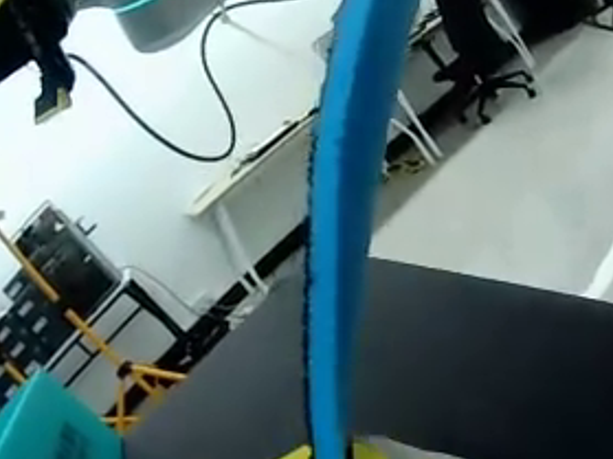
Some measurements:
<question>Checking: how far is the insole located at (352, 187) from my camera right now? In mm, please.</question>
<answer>approx. 78 millimeters</answer>
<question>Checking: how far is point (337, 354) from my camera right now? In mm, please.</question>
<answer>approx. 85 millimeters</answer>
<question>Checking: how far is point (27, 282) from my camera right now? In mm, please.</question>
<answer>approx. 2372 millimeters</answer>
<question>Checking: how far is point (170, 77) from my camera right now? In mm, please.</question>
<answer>approx. 2939 millimeters</answer>
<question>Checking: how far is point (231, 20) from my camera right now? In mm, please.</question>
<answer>approx. 3053 millimeters</answer>
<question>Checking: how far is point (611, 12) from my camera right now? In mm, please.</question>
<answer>approx. 3030 millimeters</answer>
